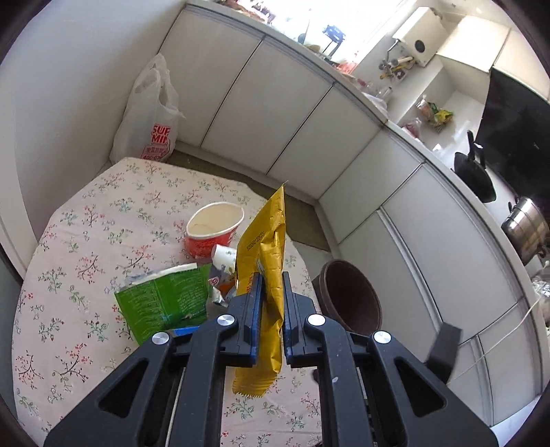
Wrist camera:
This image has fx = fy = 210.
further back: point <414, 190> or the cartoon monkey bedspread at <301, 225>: can't see any cartoon monkey bedspread
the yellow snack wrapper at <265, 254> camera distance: 11 cm
